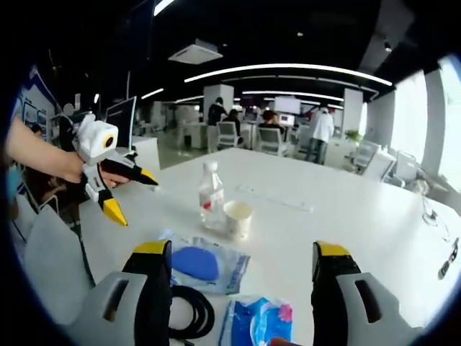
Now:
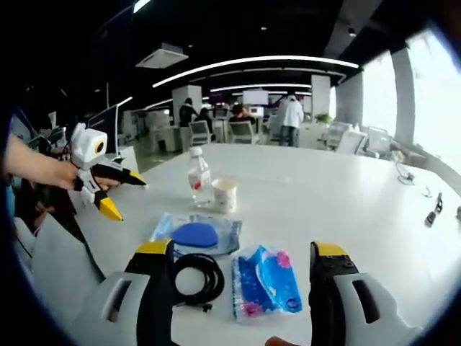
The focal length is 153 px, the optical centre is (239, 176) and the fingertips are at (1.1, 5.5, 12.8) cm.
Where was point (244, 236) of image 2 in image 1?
[247, 280]
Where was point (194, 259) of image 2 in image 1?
[186, 291]
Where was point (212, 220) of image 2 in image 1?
[216, 249]
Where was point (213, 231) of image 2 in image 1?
[215, 262]
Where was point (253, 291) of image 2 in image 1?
[243, 341]
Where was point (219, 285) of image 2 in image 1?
[207, 326]
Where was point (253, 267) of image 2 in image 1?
[249, 315]
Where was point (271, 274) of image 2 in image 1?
[268, 327]
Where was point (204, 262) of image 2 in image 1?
[196, 297]
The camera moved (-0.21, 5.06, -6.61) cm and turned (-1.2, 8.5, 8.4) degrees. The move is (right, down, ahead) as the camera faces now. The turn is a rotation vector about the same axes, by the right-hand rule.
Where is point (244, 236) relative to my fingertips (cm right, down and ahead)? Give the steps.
Match in image 1: (247, 280)
Lens distortion: too large to triangulate
Depth ≈ 33.0 cm
Right of the camera ≈ 1.2 cm
Down from the camera ≈ 13.7 cm
Offset = (right, down, depth) − fingertips = (1.2, 13.7, 33.0) − (1.1, 5.5, 12.8) = (0.1, 8.2, 20.2) cm
If I closed now, would that point be between the fingertips? no
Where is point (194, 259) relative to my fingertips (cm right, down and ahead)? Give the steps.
Match in image 1: (186, 291)
Lens distortion: too large to triangulate
Depth ≈ 25.8 cm
Right of the camera ≈ -8.9 cm
Down from the camera ≈ 16.5 cm
Offset = (right, down, depth) − fingertips = (-8.9, 16.5, 25.8) − (1.1, 5.5, 12.8) = (-10.0, 11.0, 13.0) cm
If I closed now, would that point be between the fingertips? no
